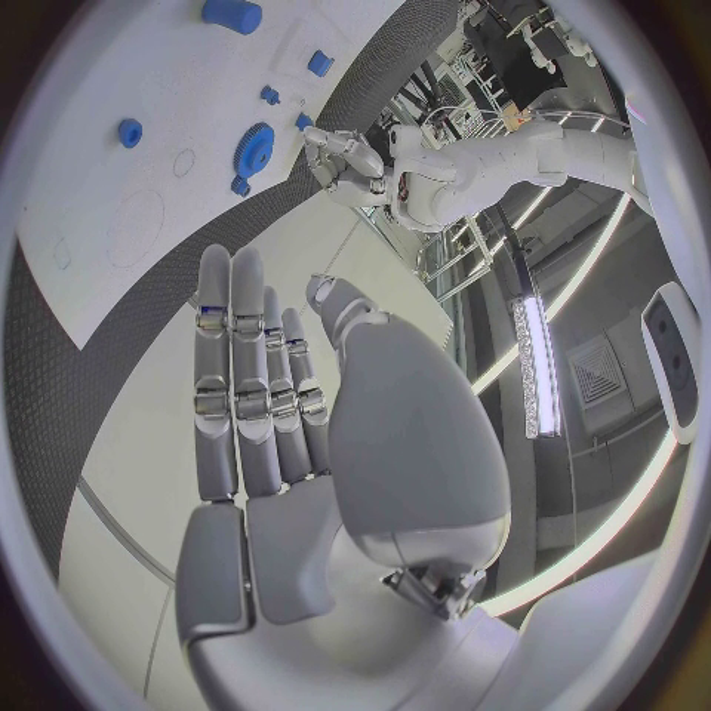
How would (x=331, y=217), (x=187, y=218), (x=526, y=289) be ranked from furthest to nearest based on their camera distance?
(x=331, y=217), (x=526, y=289), (x=187, y=218)

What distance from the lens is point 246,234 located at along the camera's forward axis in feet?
1.232

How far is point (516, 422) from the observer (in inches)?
70.96

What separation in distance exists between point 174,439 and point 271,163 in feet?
3.472

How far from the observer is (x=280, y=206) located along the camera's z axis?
1.437ft

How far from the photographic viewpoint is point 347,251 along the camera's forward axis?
4.105ft

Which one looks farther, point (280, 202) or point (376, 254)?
point (376, 254)

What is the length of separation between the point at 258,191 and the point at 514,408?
107.22 inches

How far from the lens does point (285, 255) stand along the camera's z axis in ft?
3.746

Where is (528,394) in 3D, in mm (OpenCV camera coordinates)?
(538, 93, 463)

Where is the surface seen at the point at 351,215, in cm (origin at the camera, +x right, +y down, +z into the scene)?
(1.2, -78.2, 126.6)

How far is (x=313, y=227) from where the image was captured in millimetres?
1191

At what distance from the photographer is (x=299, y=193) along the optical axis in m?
0.487

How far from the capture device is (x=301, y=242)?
3.852 ft

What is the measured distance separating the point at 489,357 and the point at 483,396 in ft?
1.321

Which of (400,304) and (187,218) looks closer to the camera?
(187,218)

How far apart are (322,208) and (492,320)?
243.7 centimetres

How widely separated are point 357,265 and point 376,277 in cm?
14.0

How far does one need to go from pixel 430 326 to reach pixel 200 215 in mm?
1382

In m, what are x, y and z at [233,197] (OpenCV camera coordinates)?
(-0.171, -0.186, 0.230)

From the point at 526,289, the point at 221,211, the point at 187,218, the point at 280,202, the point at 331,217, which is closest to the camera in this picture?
the point at 187,218

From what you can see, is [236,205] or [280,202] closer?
[236,205]

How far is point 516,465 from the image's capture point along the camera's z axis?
1.650 metres
